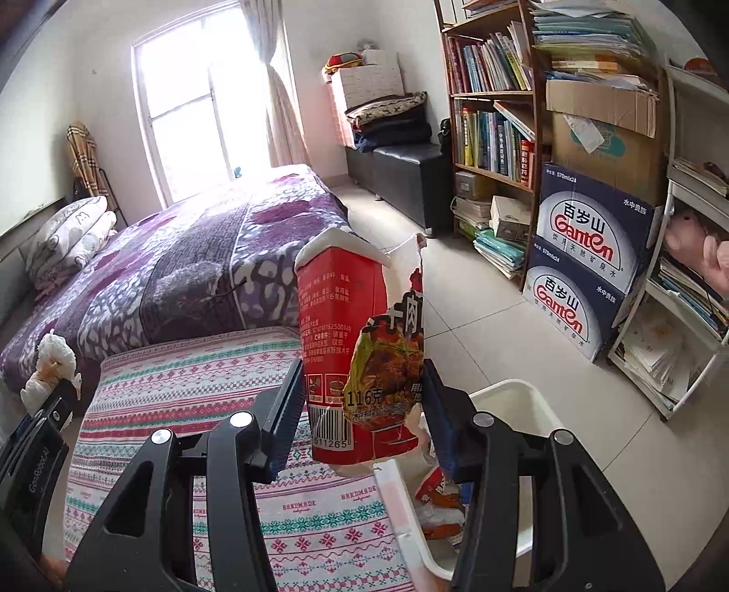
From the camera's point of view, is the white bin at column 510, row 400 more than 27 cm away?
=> Yes
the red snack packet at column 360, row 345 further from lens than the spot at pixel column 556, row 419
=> No
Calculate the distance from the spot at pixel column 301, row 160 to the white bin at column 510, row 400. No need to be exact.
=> 234 cm
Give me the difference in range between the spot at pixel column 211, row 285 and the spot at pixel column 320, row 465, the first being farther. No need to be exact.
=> 24 cm
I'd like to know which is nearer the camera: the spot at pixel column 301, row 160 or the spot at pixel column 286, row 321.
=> The spot at pixel column 286, row 321
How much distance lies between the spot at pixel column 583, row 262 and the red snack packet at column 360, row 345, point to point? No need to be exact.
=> 77 cm
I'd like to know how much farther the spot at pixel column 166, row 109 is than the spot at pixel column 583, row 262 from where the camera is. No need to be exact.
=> 103 cm
